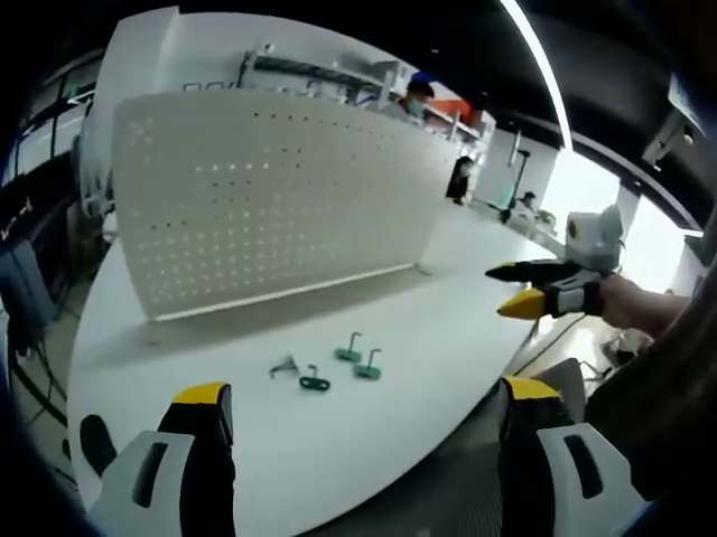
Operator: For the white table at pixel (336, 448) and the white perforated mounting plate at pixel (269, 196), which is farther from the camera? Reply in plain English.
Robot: The white perforated mounting plate is further away.
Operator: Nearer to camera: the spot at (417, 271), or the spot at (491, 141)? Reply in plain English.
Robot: The spot at (417, 271), by the look of it.
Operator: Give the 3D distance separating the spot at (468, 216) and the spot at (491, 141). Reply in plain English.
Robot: Close to 4237 mm.
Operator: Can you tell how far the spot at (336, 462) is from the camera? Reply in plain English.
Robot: About 220 mm from the camera.
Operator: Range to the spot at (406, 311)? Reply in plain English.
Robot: Roughly 506 mm from the viewpoint.
